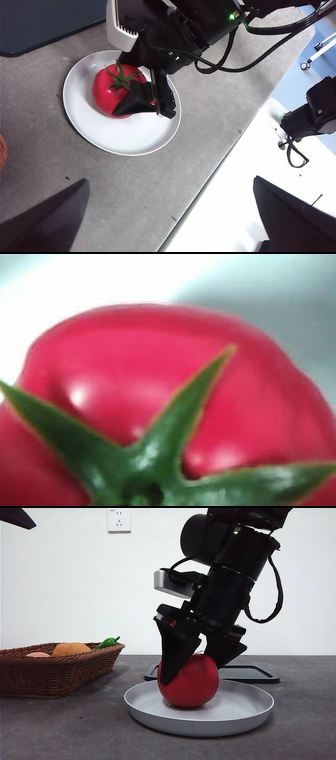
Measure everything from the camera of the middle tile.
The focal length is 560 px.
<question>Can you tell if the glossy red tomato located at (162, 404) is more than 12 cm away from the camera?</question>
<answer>No</answer>
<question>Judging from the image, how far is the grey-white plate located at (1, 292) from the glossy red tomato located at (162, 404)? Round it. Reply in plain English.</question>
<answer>Measured in 3D, the distance from the grey-white plate located at (1, 292) to the glossy red tomato located at (162, 404) is 9 cm.</answer>
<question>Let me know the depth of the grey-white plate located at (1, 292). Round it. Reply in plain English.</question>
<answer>In camera coordinates, the grey-white plate located at (1, 292) has a depth of 15 cm.</answer>
